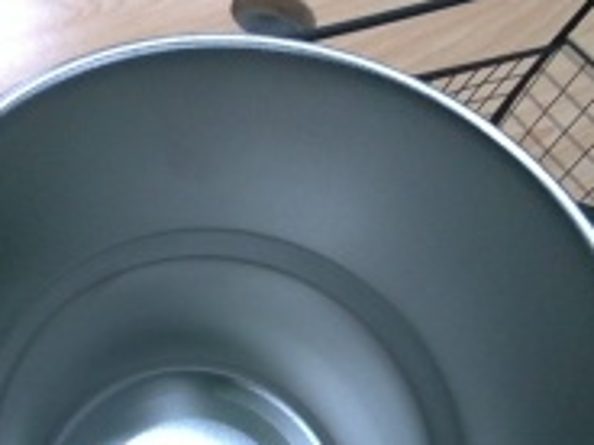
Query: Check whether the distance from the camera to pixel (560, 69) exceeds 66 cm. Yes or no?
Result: no
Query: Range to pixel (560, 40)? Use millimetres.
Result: 309 mm
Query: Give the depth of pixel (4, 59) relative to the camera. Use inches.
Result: 13 in
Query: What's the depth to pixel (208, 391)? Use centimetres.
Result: 11 cm
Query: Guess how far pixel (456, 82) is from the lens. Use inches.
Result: 16 in
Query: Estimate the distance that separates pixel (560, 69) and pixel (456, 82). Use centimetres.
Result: 7 cm
